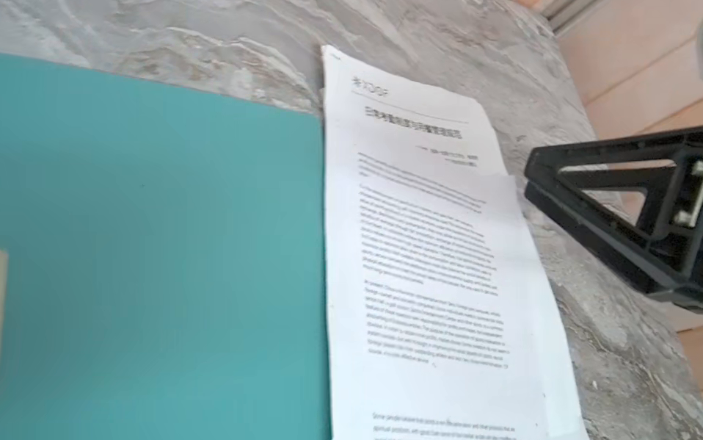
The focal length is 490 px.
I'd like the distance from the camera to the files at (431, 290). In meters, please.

approx. 0.389 m

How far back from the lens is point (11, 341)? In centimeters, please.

approx. 21.5 cm

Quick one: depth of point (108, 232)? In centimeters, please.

approx. 25.6 cm

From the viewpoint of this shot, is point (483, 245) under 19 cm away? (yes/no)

no

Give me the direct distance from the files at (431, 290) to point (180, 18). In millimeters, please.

approx. 265 mm

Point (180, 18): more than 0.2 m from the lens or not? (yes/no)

yes

